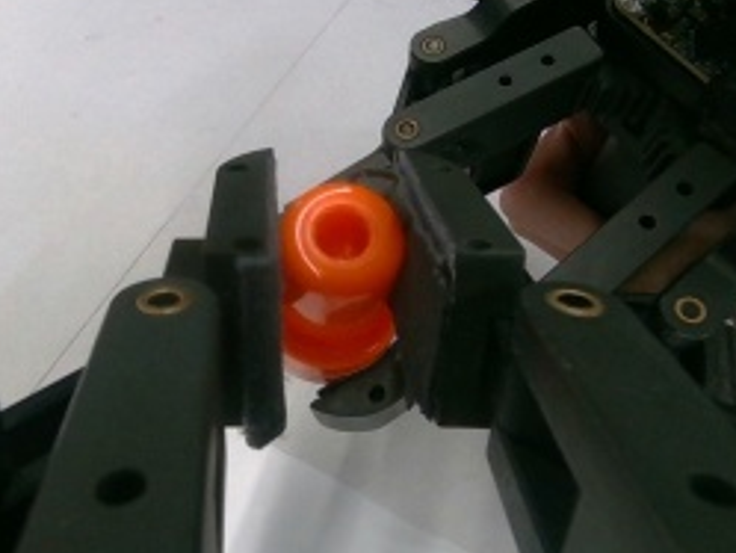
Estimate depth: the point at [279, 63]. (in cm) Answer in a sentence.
The point at [279, 63] lies at roughly 31.5 cm from the camera.

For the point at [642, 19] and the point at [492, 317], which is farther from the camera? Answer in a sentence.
Of the point at [642, 19] and the point at [492, 317], the one sitting further away is the point at [642, 19].

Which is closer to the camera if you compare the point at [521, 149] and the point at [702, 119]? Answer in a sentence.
Between the point at [521, 149] and the point at [702, 119], the one that comes first in depth is the point at [702, 119].

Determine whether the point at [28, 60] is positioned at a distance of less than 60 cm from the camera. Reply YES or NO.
YES.

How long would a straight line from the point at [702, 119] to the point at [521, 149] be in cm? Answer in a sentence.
Taking depth into account, the point at [702, 119] and the point at [521, 149] are 4.3 cm apart.

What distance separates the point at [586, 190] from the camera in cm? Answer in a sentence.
The distance from the camera to the point at [586, 190] is 18.9 cm.

